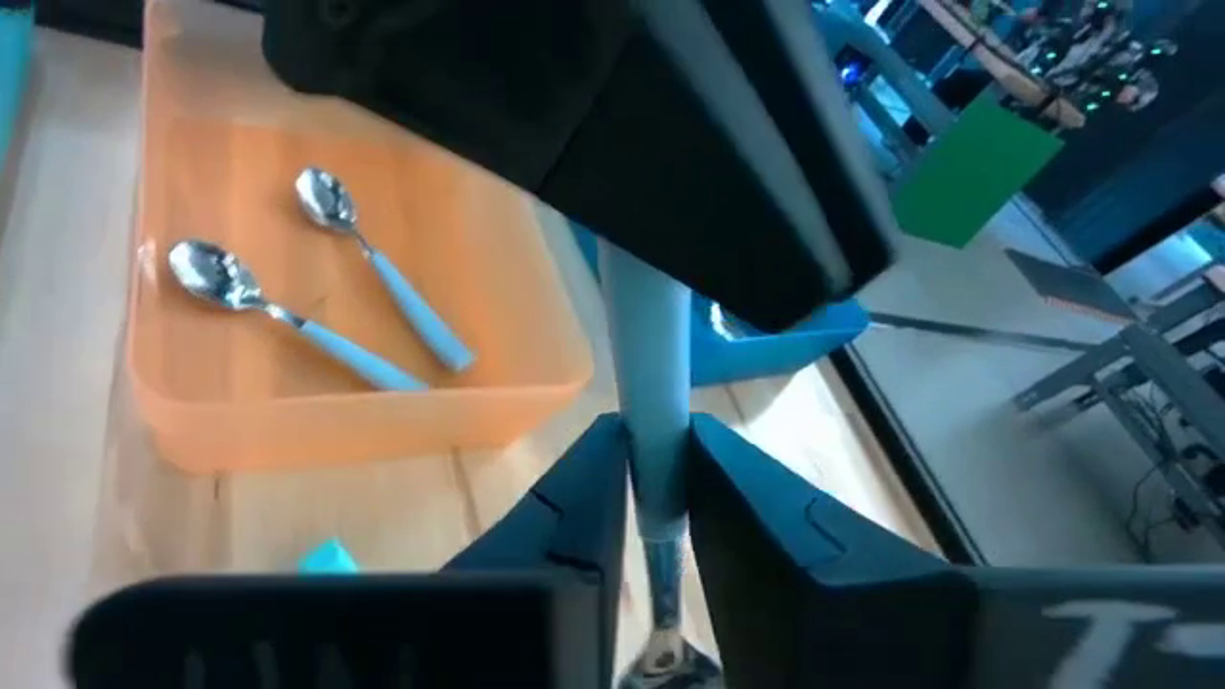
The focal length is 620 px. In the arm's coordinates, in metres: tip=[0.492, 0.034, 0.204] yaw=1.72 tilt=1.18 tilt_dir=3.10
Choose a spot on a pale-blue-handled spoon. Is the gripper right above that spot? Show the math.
Pale-blue-handled spoon: at (647, 355)
Going straight down, the gripper lands at: (672, 449)
Error right in the picture ≈ -0.013 m
Error up in the picture ≈ 0.002 m
Picture right, in the arm's axes = (cos(yaw), sin(yaw)) = (cos(1.72), sin(1.72)) = (-0.149, 0.989)
Picture up, in the arm's axes = (-sin(yaw), cos(yaw)) = (-0.989, -0.149)
Move = error right × picture right + error up × picture up = -0.013 × (-0.149, 0.989) + 0.002 × (-0.989, -0.149) = (0.000, -0.013) m
Target = tip + move = (0.492, 0.034) + (0.000, -0.013) = (0.492, 0.021) m
Distance to move = √(0.000² + (-0.013)²) = 0.013 m
Lined up (within 0.02 m)? 0.013 < 0.02, so yes
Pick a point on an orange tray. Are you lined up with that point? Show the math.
Orange tray: at (355, 414)
Going straight down, the gripper lands at: (672, 449)
Error right in the picture ≈ -0.059 m
Error up in the picture ≈ 0.094 m
Picture right, in the arm's axes = (cos(yaw), sin(yaw)) = (cos(1.72), sin(1.72)) = (-0.149, 0.989)
Picture up, in the arm's axes = (-sin(yaw), cos(yaw)) = (-0.989, -0.149)
Move = error right × picture right + error up × picture up = -0.059 × (-0.149, 0.989) + 0.094 × (-0.989, -0.149) = (-0.084, -0.072) m
Target = tip + move = (0.492, 0.034) + (-0.084, -0.072) = (0.408, -0.038) m
Distance to move = √((-0.084)² + (-0.072)²) = 0.111 m
Lined up (within 0.02 m)? 0.111 ≥ 0.02, so no
